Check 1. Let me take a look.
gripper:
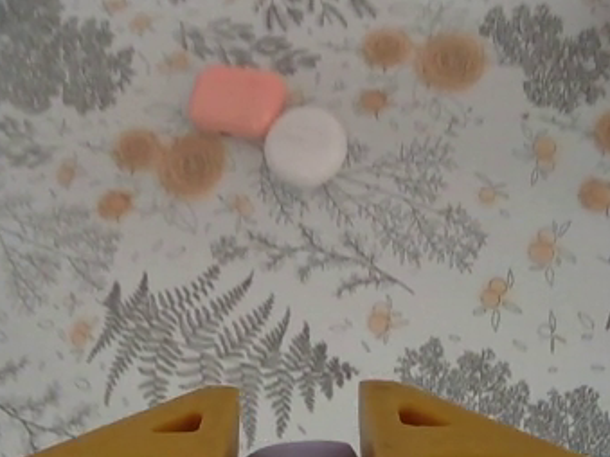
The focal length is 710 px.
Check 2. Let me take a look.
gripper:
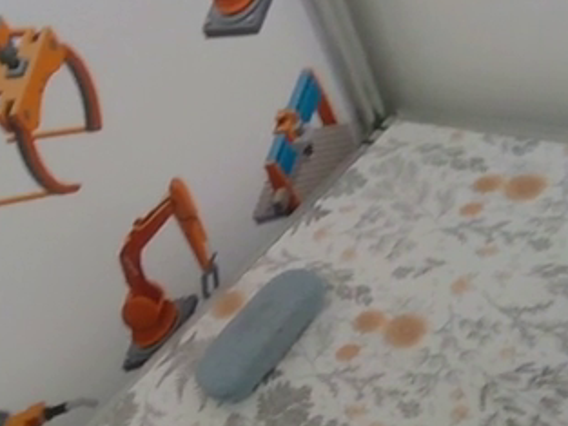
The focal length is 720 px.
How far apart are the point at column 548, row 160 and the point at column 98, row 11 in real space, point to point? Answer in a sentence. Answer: The estimated distance from the point at column 98, row 11 to the point at column 548, row 160 is 0.479m.
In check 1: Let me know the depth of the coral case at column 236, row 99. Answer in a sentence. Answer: The estimated depth of the coral case at column 236, row 99 from the camera is 0.431m.
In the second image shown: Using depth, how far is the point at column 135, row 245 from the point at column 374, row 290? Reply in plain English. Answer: Straight-line distance, the point at column 135, row 245 to the point at column 374, row 290: 0.281m.
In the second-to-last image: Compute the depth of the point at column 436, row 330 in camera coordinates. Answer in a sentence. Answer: The distance between the lens and the point at column 436, row 330 is 0.386m.
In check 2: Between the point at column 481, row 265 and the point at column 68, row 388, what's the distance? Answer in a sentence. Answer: The point at column 481, row 265 and the point at column 68, row 388 are 0.467m apart.
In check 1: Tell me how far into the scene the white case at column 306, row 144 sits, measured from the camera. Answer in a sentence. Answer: From the lens, the white case at column 306, row 144 is about 0.413m away.
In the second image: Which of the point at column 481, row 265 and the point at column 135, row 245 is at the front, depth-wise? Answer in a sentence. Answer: Checking the point at column 481, row 265 against the point at column 135, row 245, the one with less depth is the point at column 481, row 265.
